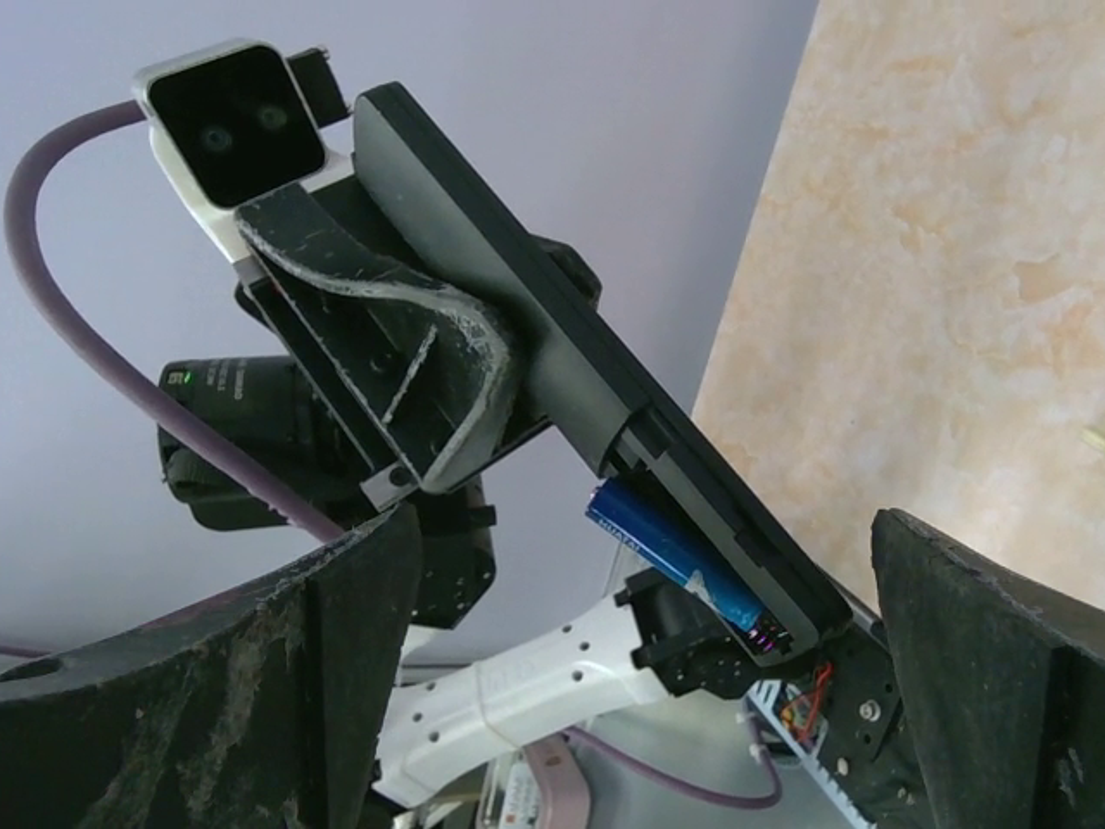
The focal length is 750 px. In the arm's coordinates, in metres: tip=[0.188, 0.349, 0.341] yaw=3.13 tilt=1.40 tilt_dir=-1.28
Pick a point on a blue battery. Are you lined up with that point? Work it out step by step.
Blue battery: at (620, 513)
Spot straight below the gripper: (672, 526)
Error right in the picture ≈ -0.008 m
Error up in the picture ≈ 0.003 m
Picture right, in the arm's axes = (cos(yaw), sin(yaw)) = (cos(3.13), sin(3.13)) = (-1.000, 0.012)
Picture up, in the arm's axes = (-sin(yaw), cos(yaw)) = (-0.012, -1.000)
Move = error right × picture right + error up × picture up = -0.008 × (-1.000, 0.012) + 0.003 × (-0.012, -1.000) = (0.008, -0.003) m
Goal = tip + move = (0.188, 0.349) + (0.008, -0.003) = (0.196, 0.346) m
Distance to move = √(0.008² + (-0.003)²) = 0.009 m
Lined up (within 0.02 m)? 0.009 < 0.02, so yes
